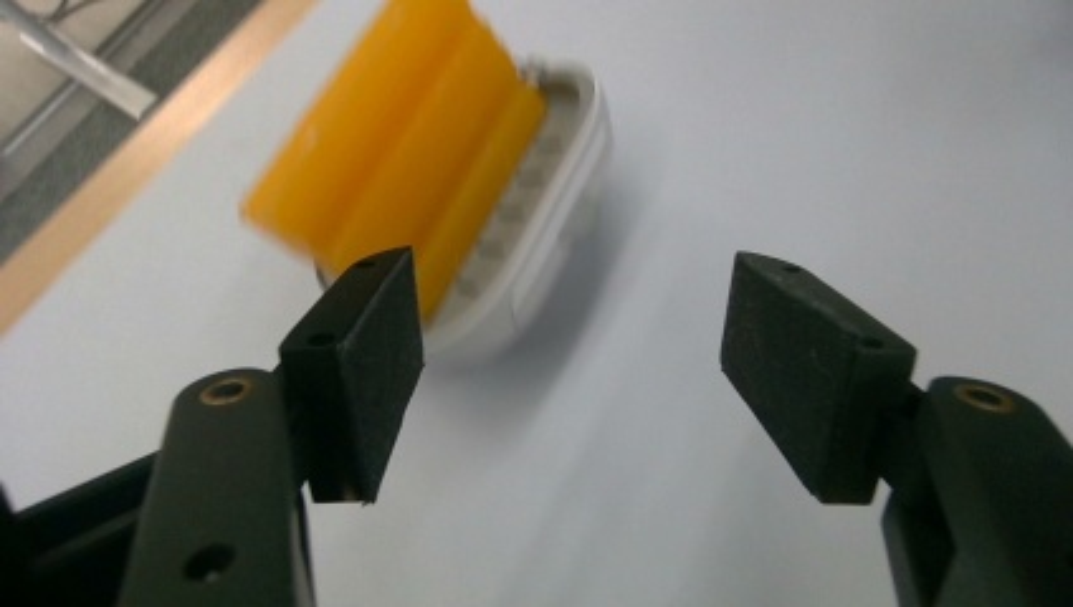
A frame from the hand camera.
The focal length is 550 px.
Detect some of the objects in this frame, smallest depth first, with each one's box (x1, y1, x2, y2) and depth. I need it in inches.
- white plastic dish: [423, 58, 612, 364]; 7.9 in
- metal bar: [0, 0, 157, 121]; 54.7 in

